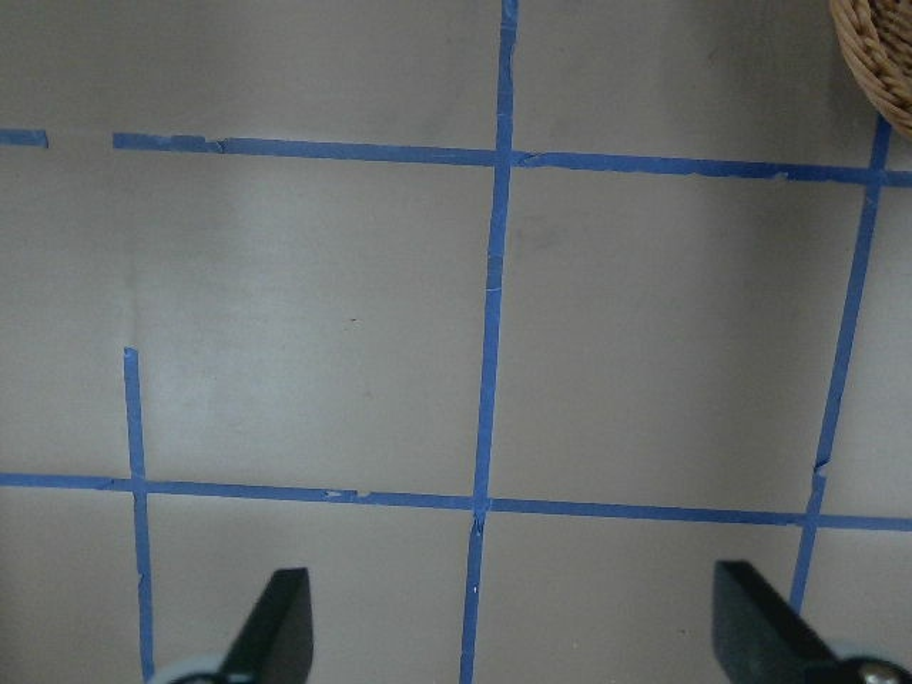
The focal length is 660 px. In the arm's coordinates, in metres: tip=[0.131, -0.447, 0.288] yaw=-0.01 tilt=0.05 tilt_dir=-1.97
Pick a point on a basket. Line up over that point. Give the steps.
Basket: pixel (872, 27)
Where the gripper would land: (485, 359)
Gap right in the picture ~ 0.198 m
Gap up in the picture ~ 0.183 m
Picture right, in the arm's axes = (cos(yaw), sin(yaw)) = (cos(-0.01), sin(-0.01)) = (1.000, -0.010)
Picture up, in the arm's axes = (-sin(yaw), cos(yaw)) = (0.010, 1.000)
Move = gap right * picture right + gap up * picture up = 0.198 * (1.000, -0.010) + 0.183 * (0.010, 1.000) = (0.200, 0.181) m
New position = tip + move = (0.131, -0.447) + (0.200, 0.181) = (0.331, -0.266) m
Distance to move = sqrt(0.200**2 + 0.181**2) = 0.270 m
Lined up before the move (within 0.02 m)? 0.270 >= 0.02, so no
